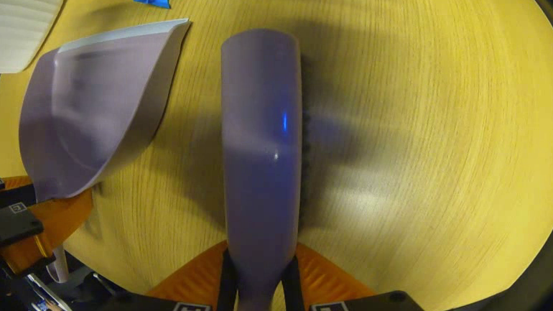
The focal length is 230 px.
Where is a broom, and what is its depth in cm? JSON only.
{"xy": [263, 147], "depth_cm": 9.1}
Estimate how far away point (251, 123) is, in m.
0.091
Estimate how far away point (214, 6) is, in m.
0.128
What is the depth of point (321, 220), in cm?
13.8
